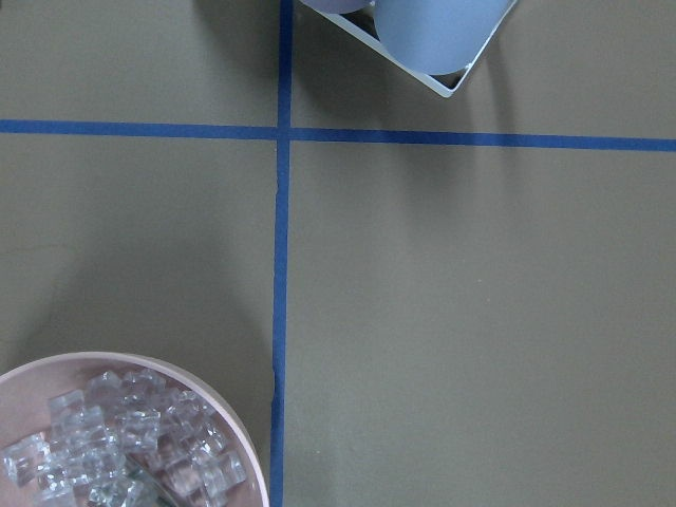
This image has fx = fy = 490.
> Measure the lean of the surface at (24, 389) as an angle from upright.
around 13 degrees
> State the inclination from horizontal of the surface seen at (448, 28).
around 74 degrees
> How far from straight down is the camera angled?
around 3 degrees
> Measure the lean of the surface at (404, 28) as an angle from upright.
around 13 degrees
